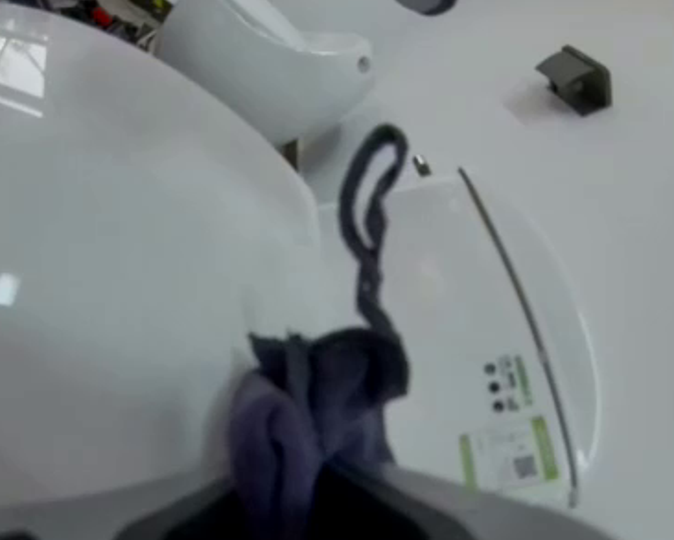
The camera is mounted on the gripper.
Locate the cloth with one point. (299, 430)
